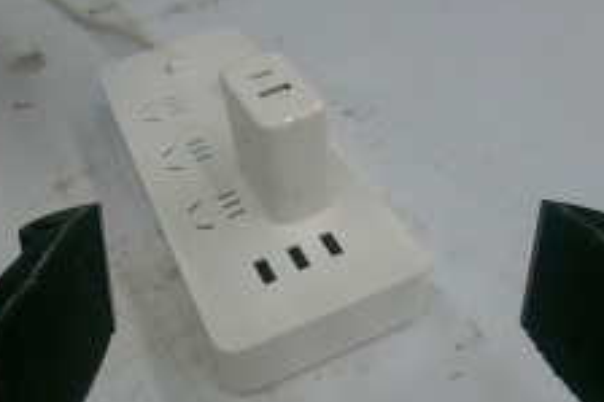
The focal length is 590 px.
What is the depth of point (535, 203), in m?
0.266
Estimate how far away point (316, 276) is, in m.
0.216
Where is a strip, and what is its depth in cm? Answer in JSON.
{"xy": [238, 300], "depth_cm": 21.3}
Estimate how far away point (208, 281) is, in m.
0.221
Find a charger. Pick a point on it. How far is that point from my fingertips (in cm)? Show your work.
Where the fingertips would meet: pixel (317, 306), depth ≈ 11.2 cm
Charger: pixel (279, 141), depth ≈ 20.5 cm
Forward = object depth - fingertip depth = 20.5 - 11.2 = 9.3 cm
Right of the fingertips ≈ -0.6 cm
Down from the fingertips ≈ -5.2 cm
Straight-line distance = √(forward² + right² + down²) = √(9.3² + (-0.6)² + (-5.2)²) = 10.7 cm
